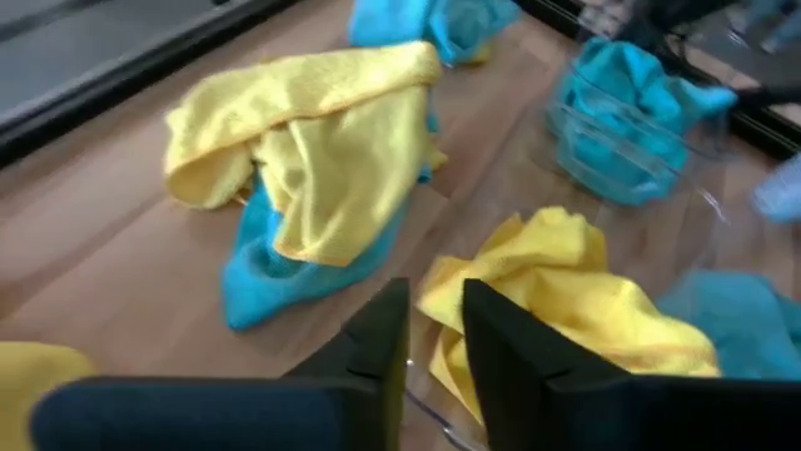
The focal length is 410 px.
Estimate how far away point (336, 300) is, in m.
0.30
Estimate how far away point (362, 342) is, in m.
0.07
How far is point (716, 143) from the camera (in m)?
0.53
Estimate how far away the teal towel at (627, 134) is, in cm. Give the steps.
Physical span ≈ 14.2 cm
Edges: (599, 195), (660, 64)
Span in the image = √((660 - 599)² + (195 - 64)²) = 145 px
Depth = focal length · physical span / span in the image = 410 · 14.2 / 145 = 40.2 cm
